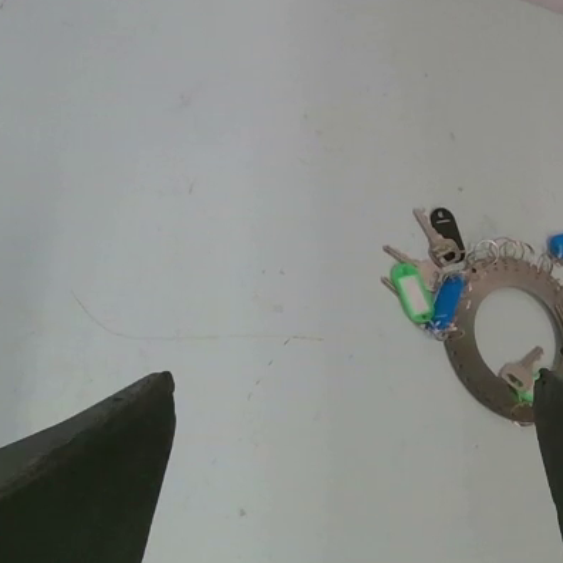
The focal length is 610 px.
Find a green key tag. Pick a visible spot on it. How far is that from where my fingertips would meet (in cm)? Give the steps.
Where the fingertips would meet: pixel (353, 388), depth: about 14.9 cm
Green key tag: pixel (403, 276), depth: about 47.2 cm
Ahead = object depth - fingertip depth = 47.2 - 14.9 = 32.3 cm
Right of the fingertips: about 3.5 cm
Down from the fingertips: about -4.4 cm
Total distance = sqrt(ahead^2 + right^2 + down^2) = sqrt(32.3^2 + 3.5^2 + (-4.4)^2) = 32.8 cm
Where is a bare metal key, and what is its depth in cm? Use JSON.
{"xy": [441, 248], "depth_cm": 49.4}
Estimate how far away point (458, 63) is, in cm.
57.7
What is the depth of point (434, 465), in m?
0.436
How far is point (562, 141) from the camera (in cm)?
60.1
